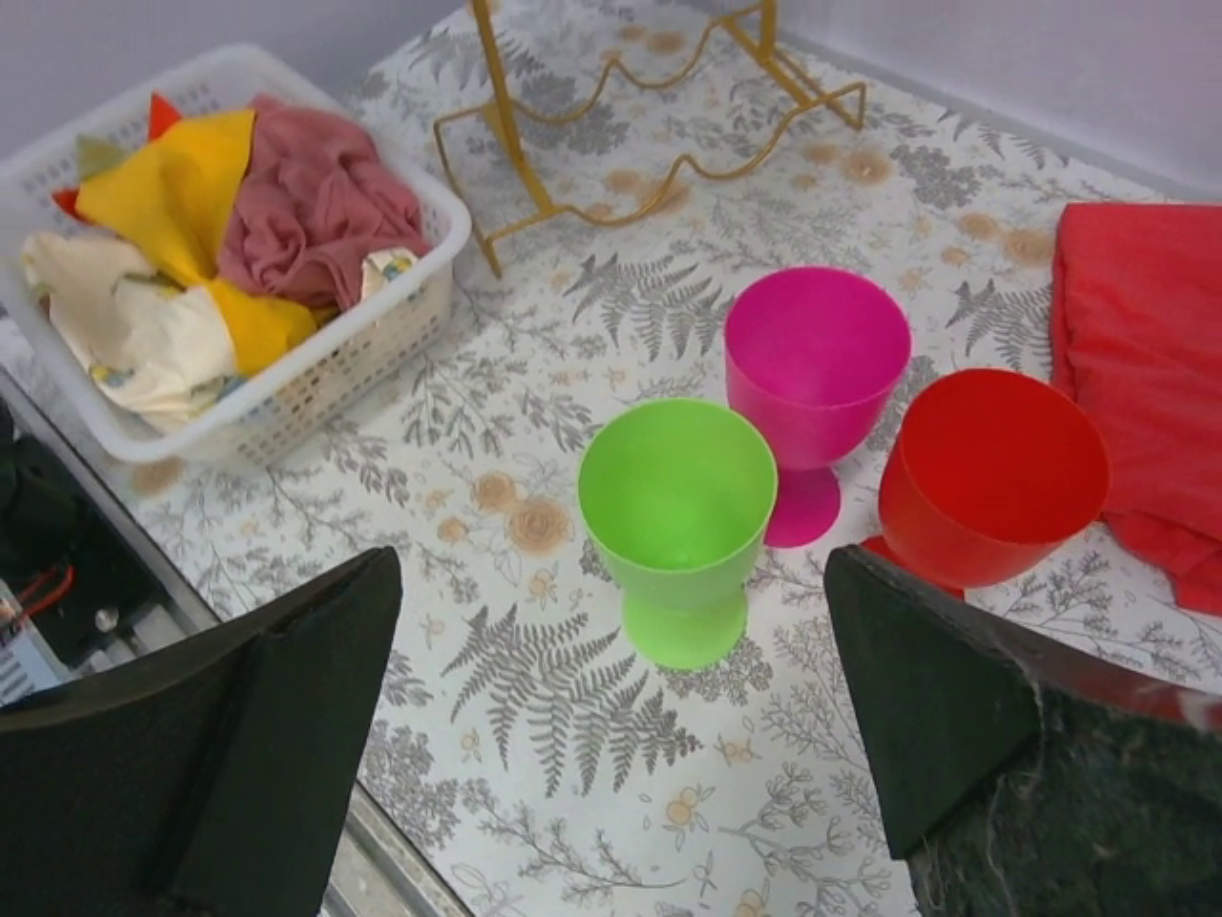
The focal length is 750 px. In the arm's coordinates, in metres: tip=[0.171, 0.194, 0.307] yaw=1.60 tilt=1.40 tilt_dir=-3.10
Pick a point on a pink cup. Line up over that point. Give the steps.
Pink cup: pixel (816, 335)
Where the gripper would land: (682, 775)
Gap right in the picture ≈ 0.084 m
Gap up in the picture ≈ 0.196 m
Picture right, in the arm's axes = (cos(yaw), sin(yaw)) = (cos(1.60), sin(1.60)) = (-0.029, 1.000)
Picture up, in the arm's axes = (-sin(yaw), cos(yaw)) = (-1.000, -0.029)
Move = gap right · picture right + gap up · picture up = 0.084 · (-0.029, 1.000) + 0.196 · (-1.000, -0.029) = (-0.198, 0.078) m
New position = tip + move = (0.171, 0.194) + (-0.198, 0.078) = (-0.027, 0.272) m
Distance to move = √((-0.198)² + 0.078²) = 0.213 m
Lined up to begin with (within 0.02 m)? 0.213 ≥ 0.02, so no
